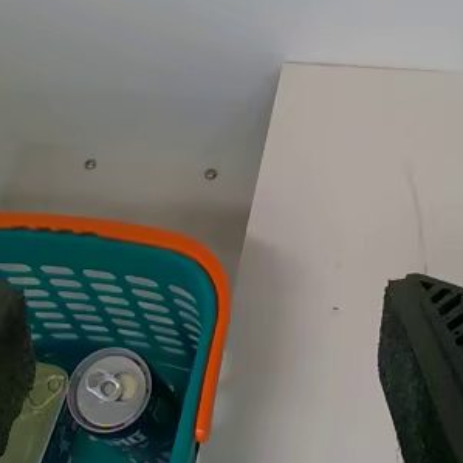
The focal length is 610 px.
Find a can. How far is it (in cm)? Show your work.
Position in the image: (120, 403)
Edge pixels: (108, 443), (146, 364)
Size in the image = sqrt((146 - 108)^2 + (443 - 364)^2) = 88 px
True size: about 5.4 cm
Depth = focal length * true size / size in the image = 610 * 5.4 / 88 = 37.4 cm
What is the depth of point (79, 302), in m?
0.486
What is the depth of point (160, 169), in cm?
66.0
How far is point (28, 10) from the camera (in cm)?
50.9
